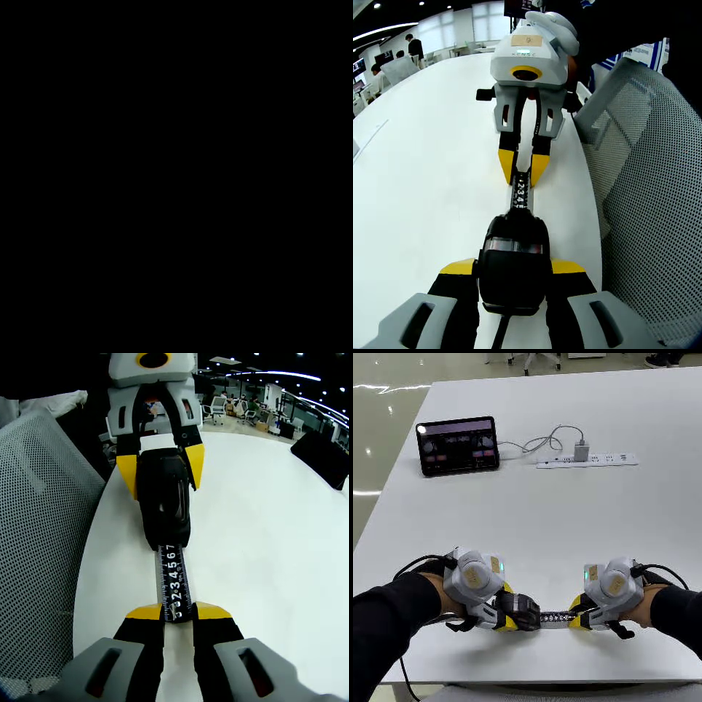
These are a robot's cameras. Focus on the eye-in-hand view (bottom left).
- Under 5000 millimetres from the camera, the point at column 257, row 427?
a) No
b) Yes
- b
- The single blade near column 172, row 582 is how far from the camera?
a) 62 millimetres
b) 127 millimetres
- b
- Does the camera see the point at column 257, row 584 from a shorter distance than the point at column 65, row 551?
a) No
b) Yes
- b
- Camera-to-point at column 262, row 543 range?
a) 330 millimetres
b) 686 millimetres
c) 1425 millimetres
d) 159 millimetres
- d
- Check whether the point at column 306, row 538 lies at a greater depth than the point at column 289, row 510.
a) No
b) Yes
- a
